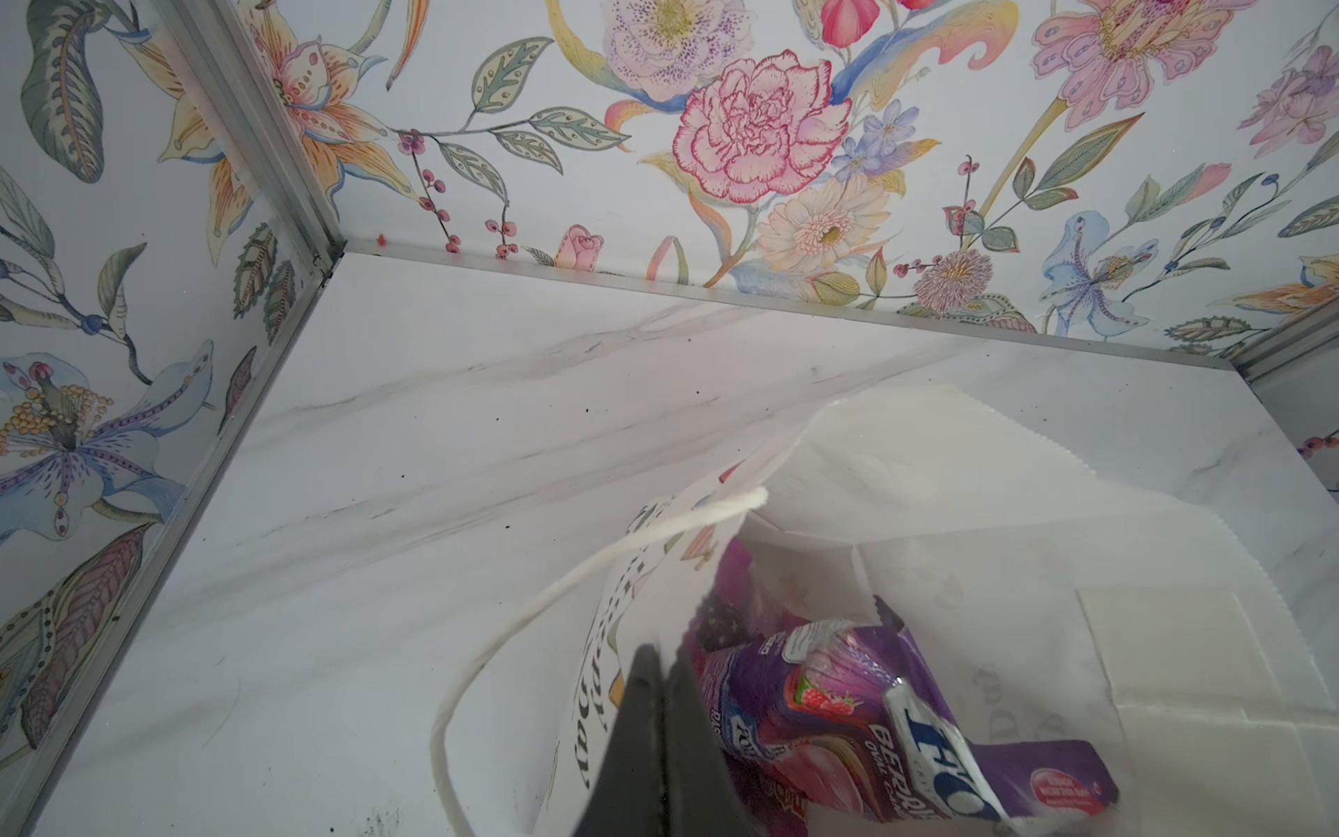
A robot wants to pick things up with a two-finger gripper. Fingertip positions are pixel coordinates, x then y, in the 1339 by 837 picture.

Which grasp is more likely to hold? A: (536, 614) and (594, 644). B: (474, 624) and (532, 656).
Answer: B

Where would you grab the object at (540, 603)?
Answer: [[484, 626], [515, 662]]

